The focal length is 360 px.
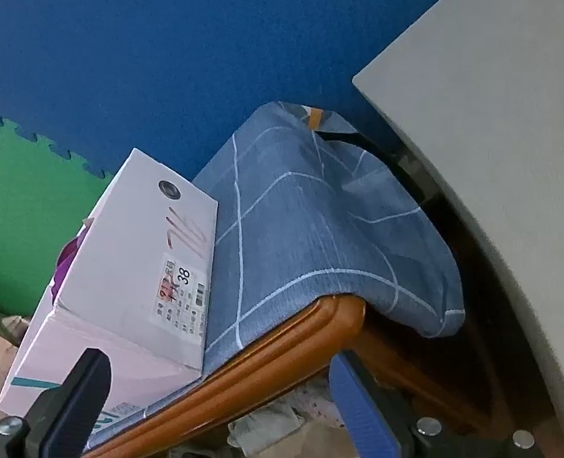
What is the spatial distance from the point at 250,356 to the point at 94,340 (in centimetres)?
10.4

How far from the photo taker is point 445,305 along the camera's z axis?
0.267m

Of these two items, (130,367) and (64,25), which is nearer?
(130,367)

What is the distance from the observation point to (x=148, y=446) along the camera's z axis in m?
0.275

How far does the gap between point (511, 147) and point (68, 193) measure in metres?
0.697

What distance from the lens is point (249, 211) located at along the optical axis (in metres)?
0.332

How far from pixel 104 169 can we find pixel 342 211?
1.577 ft

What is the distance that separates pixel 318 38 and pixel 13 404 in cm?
61.9

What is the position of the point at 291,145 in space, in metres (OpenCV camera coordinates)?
(0.011, -0.087, 0.370)

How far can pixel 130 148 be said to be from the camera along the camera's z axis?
1.847 ft

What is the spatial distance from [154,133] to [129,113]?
0.177 ft

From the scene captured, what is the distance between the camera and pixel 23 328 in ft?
2.631

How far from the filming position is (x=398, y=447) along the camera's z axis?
2.84 inches

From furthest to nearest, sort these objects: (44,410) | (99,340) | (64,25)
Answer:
(64,25)
(99,340)
(44,410)

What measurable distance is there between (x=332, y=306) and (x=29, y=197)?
0.670 m

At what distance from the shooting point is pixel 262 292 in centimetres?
23.5

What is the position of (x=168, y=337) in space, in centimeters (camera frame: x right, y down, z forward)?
(-7.9, 7.7, 23.6)

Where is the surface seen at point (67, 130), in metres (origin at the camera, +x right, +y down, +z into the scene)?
(-0.358, -0.177, 0.518)

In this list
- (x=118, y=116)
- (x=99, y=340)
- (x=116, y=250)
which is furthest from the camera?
(x=118, y=116)

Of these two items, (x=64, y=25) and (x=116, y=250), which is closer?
(x=116, y=250)

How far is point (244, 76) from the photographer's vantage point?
50.5 cm

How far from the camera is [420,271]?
284mm
